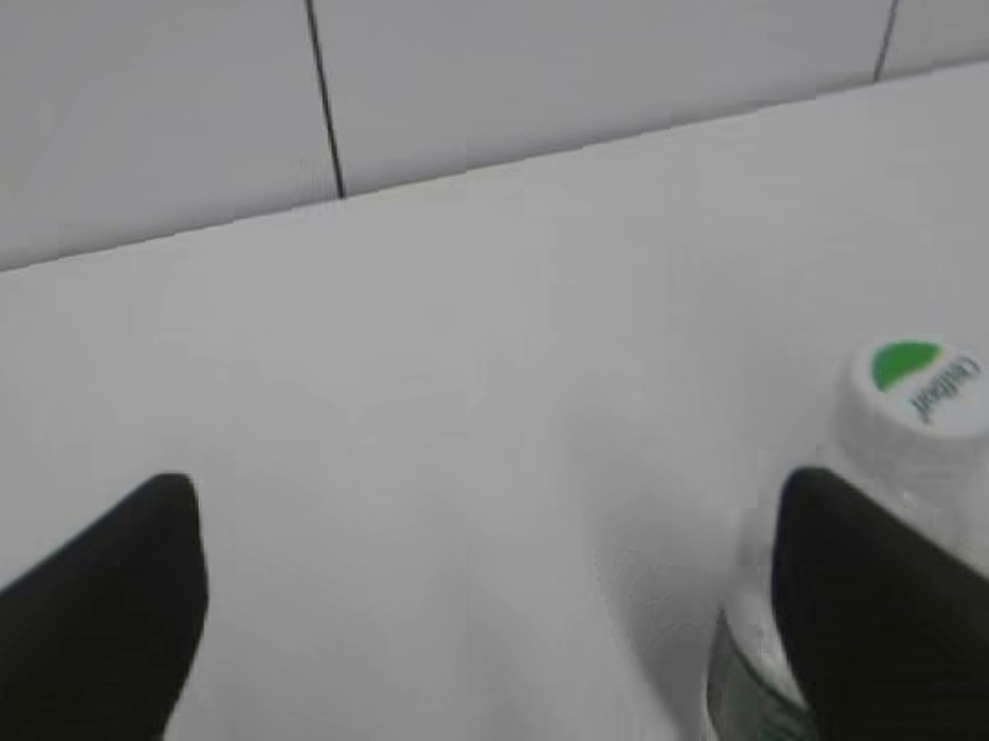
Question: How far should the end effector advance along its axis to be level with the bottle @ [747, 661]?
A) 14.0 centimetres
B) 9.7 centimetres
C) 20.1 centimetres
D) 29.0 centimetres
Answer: B

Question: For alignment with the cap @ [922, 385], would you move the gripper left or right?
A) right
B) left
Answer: A

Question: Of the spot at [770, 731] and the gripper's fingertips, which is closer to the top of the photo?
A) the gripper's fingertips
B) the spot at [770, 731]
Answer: A

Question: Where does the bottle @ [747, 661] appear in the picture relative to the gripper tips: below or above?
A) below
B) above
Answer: A

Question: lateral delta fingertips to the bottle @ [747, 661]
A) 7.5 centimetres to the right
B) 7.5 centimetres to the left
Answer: A

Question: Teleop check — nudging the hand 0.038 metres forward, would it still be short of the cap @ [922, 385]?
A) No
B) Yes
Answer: B

